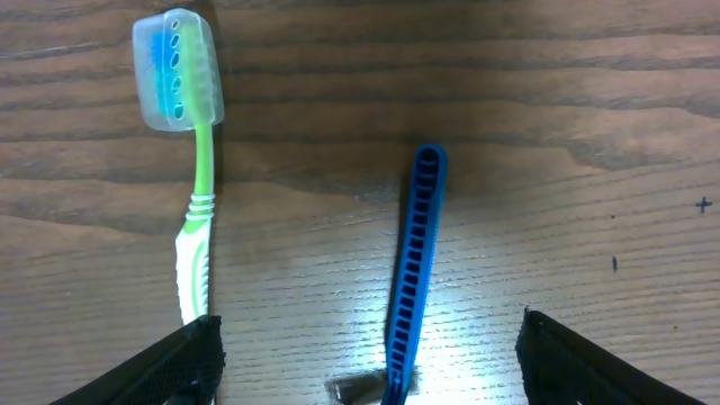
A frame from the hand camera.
Input: Estimate how much forward motion is left before the fingertips draw even with the blue comb at pixel (431, 158). Tell me briefly.
Output: Roughly 0.049 meters ahead of the tips.
Input: What's the planar correction from the current tool axis to the blue comb at pixel (431, 158)? Answer in a sentence.
Output: Shift it 0.024 meters right and 0.031 meters up.
Input: Shift needed to aim at the green-handled toothbrush at pixel (173, 48), excluding any forward motion? Tell me briefly.
Output: Roughly 0.059 meters left and 0.066 meters up.
Input: What is the forward (approach-axis) distance from the jaw tips to the green-handled toothbrush at pixel (173, 48)? Tell me briefly.
Output: Something like 0.053 meters.
